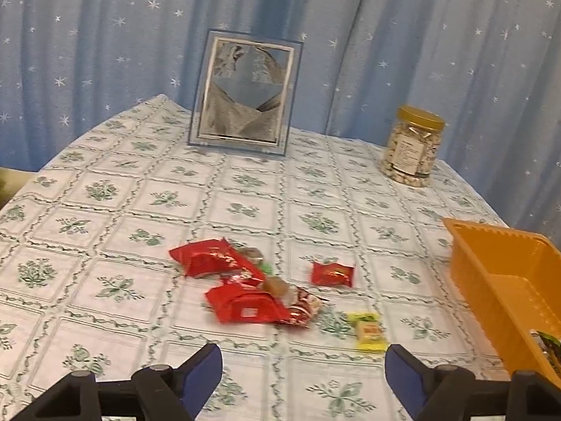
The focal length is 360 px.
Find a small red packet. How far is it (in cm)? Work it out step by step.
Position in the image: (334, 274)
Endpoints: (312, 273), (353, 275)
Span in pixels = sqrt((353 - 312)^2 + (275 - 273)^2) = 41 px
Real span: about 4.3 cm
Depth = focal length * real span / span in pixels = 360 * 4.3 / 41 = 37.8 cm
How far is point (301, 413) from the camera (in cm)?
25.3
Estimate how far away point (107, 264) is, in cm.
32.9
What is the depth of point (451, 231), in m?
0.41
